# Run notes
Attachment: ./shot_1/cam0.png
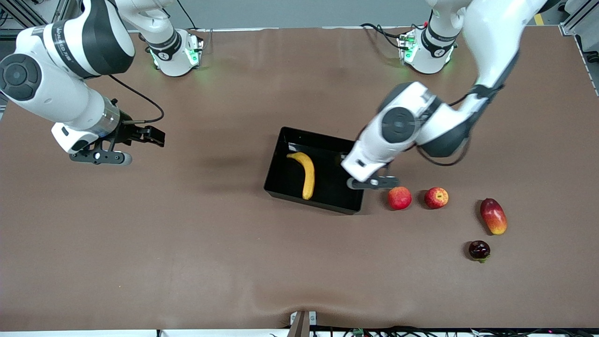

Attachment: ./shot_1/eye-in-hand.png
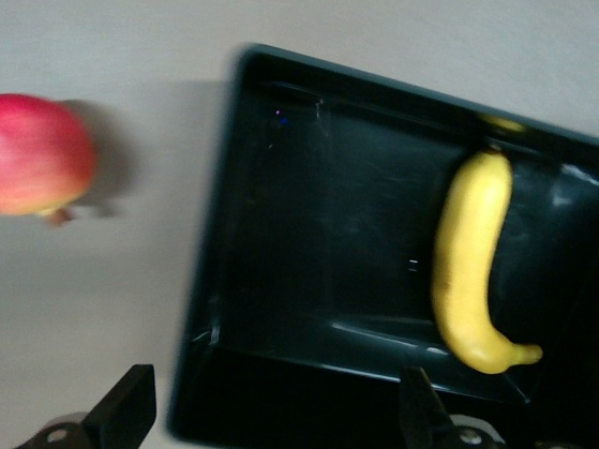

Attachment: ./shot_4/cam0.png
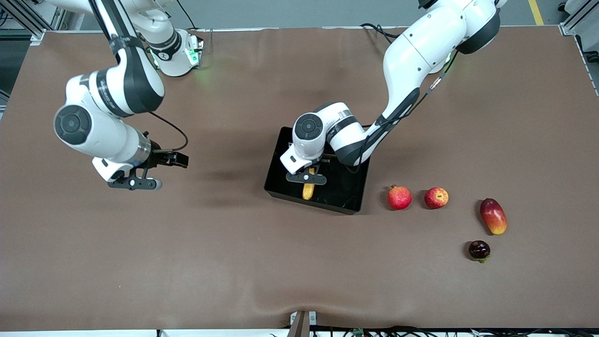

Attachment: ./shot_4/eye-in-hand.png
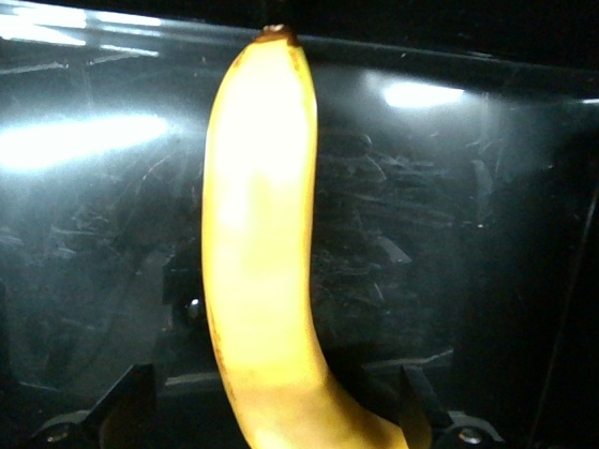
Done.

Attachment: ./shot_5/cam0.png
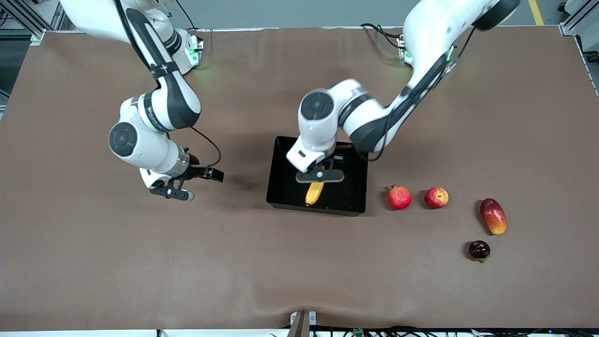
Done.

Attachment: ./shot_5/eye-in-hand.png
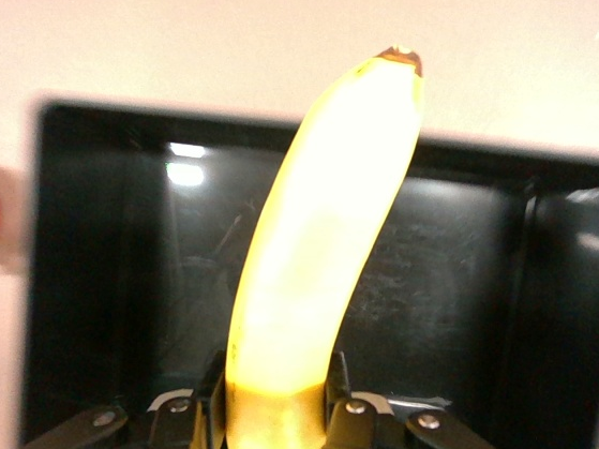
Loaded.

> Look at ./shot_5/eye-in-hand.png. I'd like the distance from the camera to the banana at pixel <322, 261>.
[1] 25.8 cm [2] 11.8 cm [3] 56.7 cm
[2] 11.8 cm
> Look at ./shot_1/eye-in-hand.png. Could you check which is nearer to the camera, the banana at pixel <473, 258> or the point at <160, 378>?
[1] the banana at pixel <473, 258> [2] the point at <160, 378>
[1] the banana at pixel <473, 258>
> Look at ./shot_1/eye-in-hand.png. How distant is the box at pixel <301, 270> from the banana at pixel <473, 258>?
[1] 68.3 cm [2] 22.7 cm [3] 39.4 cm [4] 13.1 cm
[4] 13.1 cm
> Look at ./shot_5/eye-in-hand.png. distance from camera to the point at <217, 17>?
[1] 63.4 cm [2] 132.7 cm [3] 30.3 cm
[3] 30.3 cm
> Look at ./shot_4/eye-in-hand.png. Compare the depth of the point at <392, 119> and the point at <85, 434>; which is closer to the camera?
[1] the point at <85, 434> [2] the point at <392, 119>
[1] the point at <85, 434>
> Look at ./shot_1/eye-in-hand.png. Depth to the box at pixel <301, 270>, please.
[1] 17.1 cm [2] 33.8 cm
[2] 33.8 cm
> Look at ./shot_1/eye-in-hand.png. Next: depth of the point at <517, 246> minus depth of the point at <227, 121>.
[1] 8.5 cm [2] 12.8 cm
[2] 12.8 cm
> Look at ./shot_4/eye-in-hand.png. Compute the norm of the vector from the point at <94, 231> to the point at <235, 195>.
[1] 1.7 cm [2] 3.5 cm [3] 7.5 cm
[3] 7.5 cm
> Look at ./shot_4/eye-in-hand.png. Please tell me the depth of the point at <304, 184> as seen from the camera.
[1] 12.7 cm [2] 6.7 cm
[1] 12.7 cm
